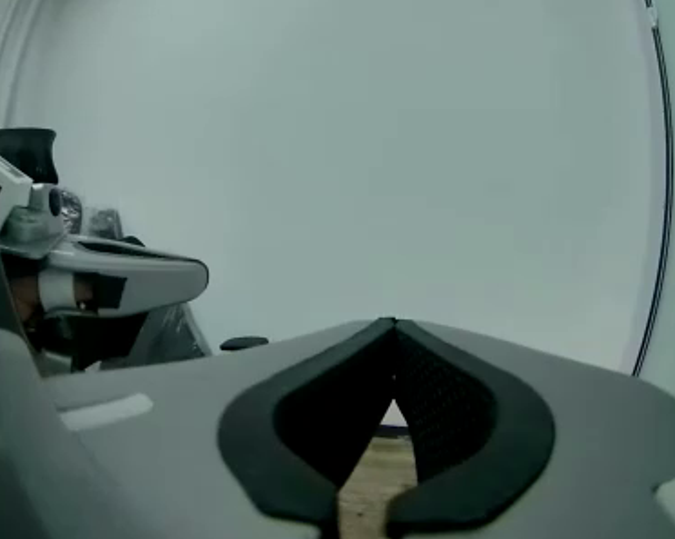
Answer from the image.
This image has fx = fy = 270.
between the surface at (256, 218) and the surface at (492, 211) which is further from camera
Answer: the surface at (256, 218)
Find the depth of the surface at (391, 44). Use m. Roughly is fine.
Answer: 0.69 metres
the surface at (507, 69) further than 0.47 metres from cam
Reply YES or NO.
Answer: YES
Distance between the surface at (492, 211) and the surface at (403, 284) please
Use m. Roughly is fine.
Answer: 0.39 metres
